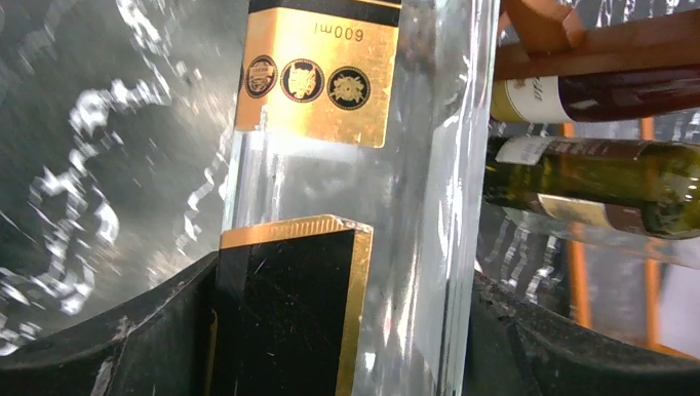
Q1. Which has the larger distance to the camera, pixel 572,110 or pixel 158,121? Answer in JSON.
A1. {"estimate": "pixel 572,110"}

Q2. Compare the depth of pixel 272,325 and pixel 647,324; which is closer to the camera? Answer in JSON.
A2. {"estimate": "pixel 272,325"}

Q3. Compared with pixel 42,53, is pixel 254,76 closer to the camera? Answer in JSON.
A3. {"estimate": true}

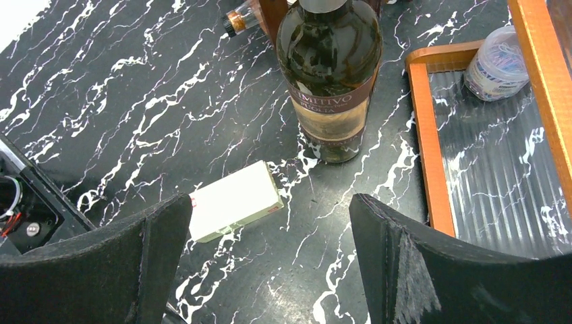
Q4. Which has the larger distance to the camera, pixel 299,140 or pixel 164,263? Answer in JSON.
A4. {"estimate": "pixel 299,140"}

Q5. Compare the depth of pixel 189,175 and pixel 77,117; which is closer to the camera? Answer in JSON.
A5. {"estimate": "pixel 189,175"}

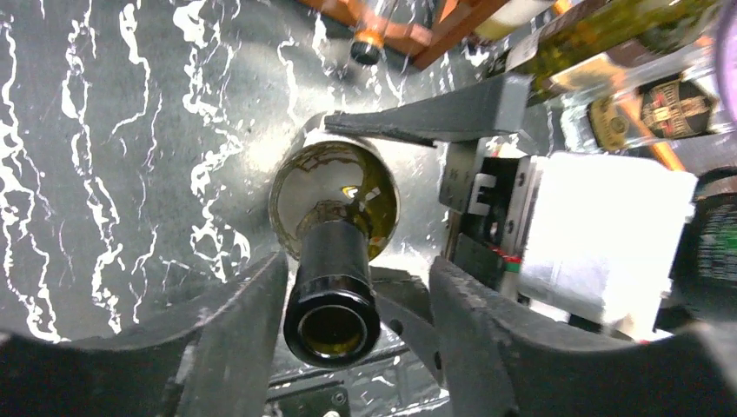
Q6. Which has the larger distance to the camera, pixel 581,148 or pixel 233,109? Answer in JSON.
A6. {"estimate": "pixel 581,148"}

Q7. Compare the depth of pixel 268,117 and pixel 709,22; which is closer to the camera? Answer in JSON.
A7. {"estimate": "pixel 709,22"}

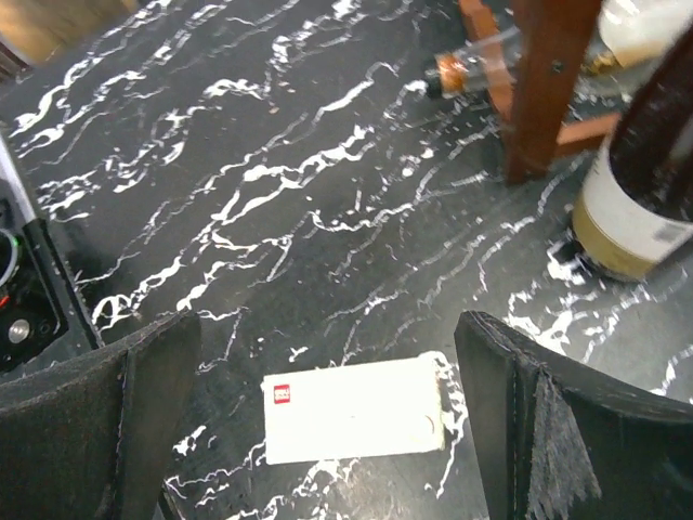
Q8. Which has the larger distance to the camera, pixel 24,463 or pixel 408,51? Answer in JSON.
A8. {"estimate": "pixel 408,51"}

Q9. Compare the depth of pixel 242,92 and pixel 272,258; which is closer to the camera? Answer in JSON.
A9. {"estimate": "pixel 272,258"}

